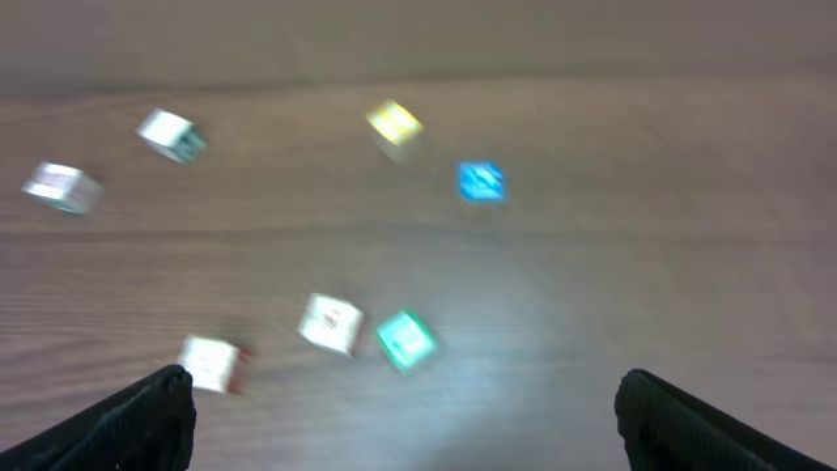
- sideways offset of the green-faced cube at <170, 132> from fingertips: Left: 21.5 centimetres.
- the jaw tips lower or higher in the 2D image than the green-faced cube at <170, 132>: Lower.
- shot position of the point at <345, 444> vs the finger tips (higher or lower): Lower.
